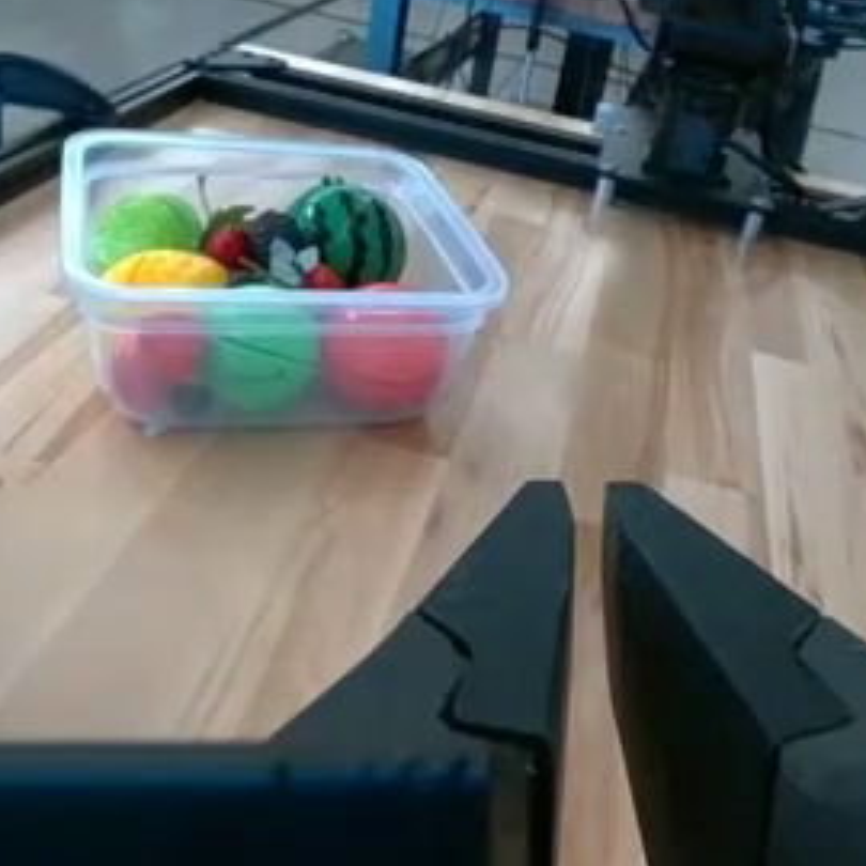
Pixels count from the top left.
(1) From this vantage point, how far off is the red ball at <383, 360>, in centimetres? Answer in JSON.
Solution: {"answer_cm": 40.4}
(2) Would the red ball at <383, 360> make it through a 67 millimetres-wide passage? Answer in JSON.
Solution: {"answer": true}
